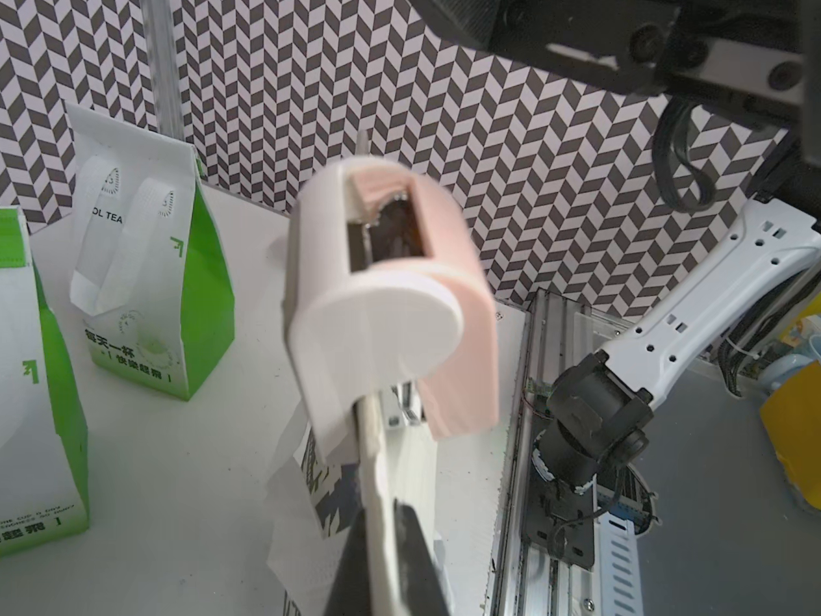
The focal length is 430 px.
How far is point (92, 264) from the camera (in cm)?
38.7
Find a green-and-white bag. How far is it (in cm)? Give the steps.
Position in the image: (152, 294)
Edges: (148, 131), (153, 387)
Size in pixels = √((153 − 148)² + (387 − 131)²) = 256 px
Real size ≈ 24.9 cm
Distance = focal length × real size ÷ size in pixels = 430 × 24.9 ÷ 256 = 41.8 cm
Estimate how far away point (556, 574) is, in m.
0.412
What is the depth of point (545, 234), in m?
0.680
